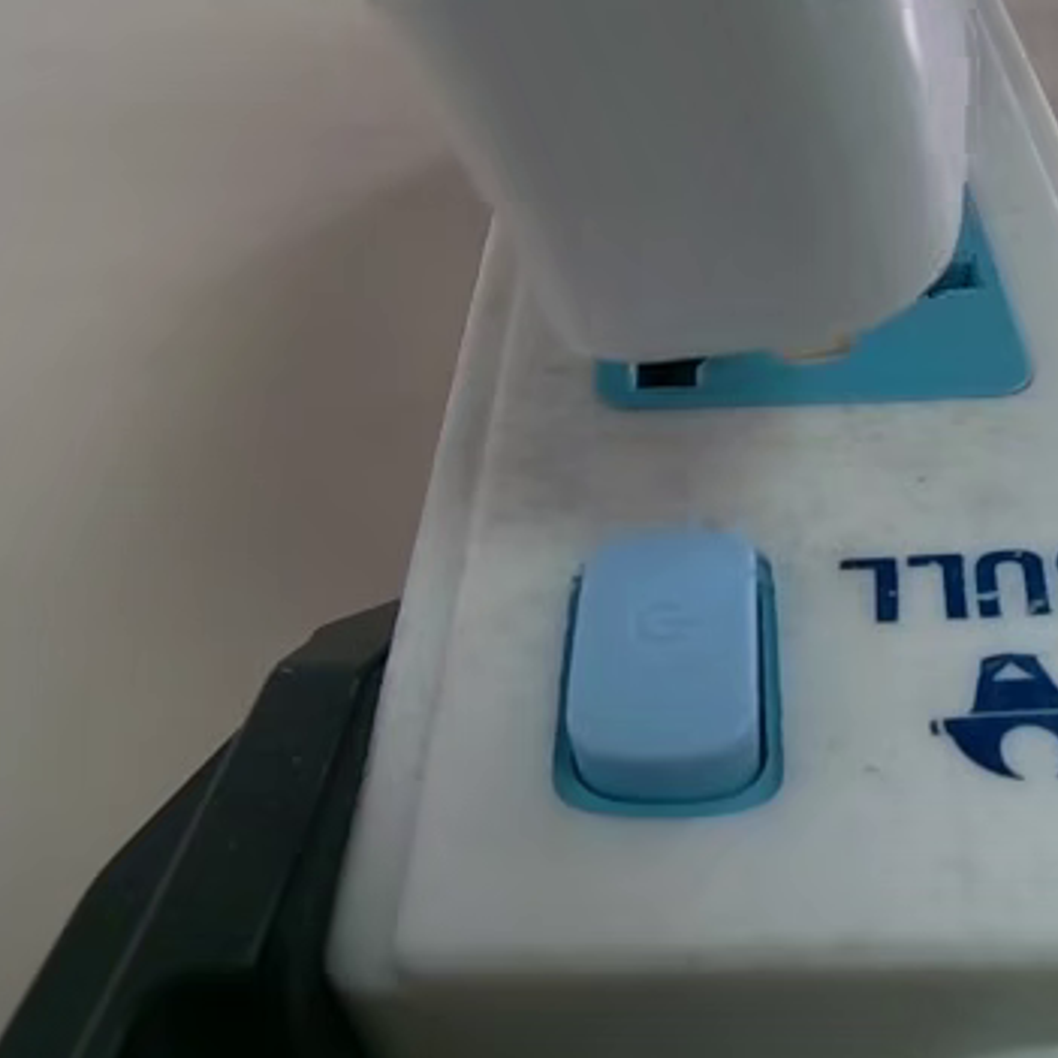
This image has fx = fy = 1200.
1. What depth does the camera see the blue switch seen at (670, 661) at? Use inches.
2.8 in
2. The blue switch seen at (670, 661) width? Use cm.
1.2 cm
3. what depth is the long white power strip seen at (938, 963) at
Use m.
0.061 m
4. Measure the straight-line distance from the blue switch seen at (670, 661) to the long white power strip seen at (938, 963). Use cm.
2.2 cm
